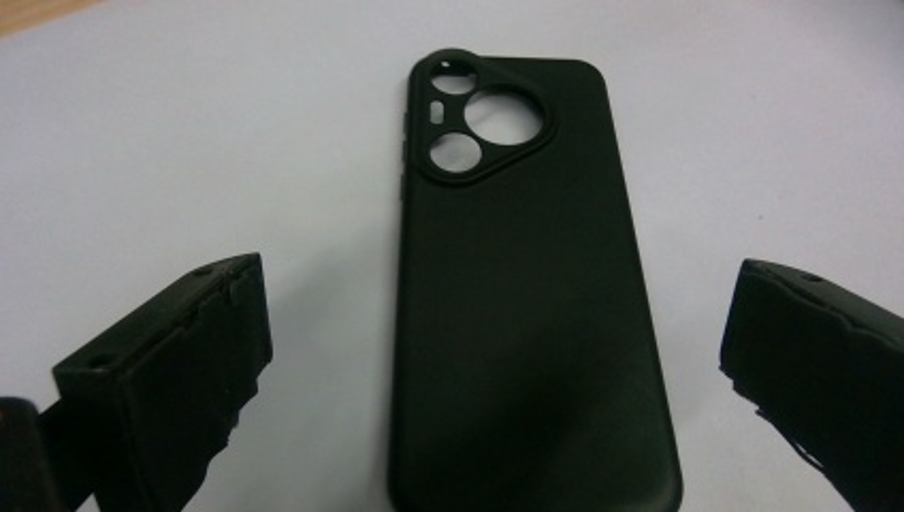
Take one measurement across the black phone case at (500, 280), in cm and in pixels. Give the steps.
Real size ≈ 7.5 cm
Opposite edges: (399, 280), (642, 280)
Size in pixels = 642 - 399 = 243 px
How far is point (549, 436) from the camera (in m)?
0.12
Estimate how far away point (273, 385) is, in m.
0.13
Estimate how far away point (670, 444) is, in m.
0.12
